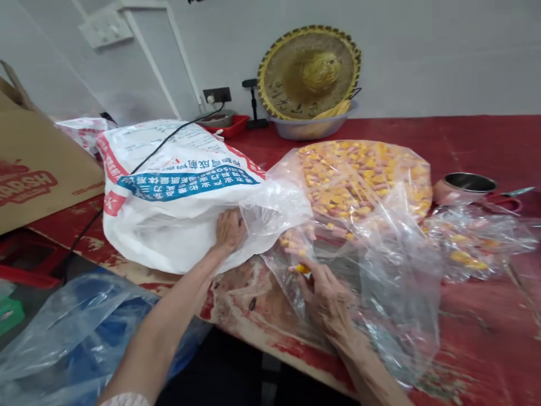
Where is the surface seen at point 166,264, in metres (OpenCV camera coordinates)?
(-0.228, 0.180, 0.342)

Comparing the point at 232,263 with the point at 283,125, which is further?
the point at 283,125

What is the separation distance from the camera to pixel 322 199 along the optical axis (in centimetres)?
52.6

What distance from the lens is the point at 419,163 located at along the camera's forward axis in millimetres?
542

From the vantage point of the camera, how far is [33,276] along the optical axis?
879mm

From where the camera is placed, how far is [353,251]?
1.399ft

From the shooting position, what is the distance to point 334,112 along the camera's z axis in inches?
32.57

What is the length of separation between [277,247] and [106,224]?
0.411 metres

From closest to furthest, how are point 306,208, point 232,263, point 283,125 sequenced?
point 232,263
point 306,208
point 283,125

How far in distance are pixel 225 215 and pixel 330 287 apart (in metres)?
0.289

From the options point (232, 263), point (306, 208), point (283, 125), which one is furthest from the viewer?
point (283, 125)

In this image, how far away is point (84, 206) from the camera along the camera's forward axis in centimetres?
54.9

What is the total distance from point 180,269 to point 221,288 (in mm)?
105

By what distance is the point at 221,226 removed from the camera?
0.426m

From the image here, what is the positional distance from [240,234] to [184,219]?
7.02 inches

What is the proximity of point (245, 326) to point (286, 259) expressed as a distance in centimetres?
18.1

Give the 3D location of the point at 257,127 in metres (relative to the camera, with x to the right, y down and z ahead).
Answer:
(-0.083, -0.595, 1.056)

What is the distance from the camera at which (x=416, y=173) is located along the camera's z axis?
0.527 metres

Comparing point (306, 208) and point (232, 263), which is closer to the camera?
point (232, 263)

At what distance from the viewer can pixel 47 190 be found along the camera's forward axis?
474 millimetres

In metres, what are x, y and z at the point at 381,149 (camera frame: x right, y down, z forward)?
(0.287, -0.190, 0.558)

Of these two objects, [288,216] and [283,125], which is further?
[283,125]

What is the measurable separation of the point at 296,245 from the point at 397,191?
0.282m
